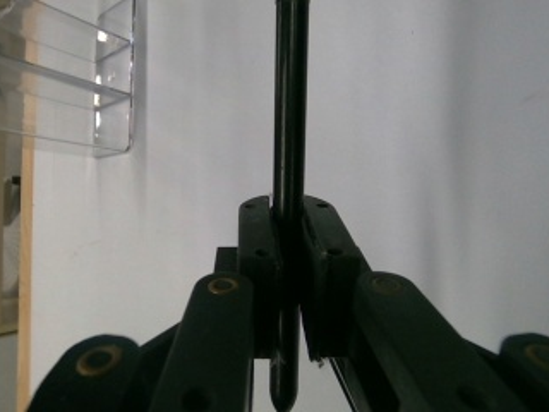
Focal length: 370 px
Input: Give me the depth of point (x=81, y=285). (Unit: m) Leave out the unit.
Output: 0.316
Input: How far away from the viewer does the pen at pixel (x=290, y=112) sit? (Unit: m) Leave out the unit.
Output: 0.085
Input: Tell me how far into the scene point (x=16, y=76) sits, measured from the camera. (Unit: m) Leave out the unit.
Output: 0.211
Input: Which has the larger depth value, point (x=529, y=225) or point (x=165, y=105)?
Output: point (x=165, y=105)
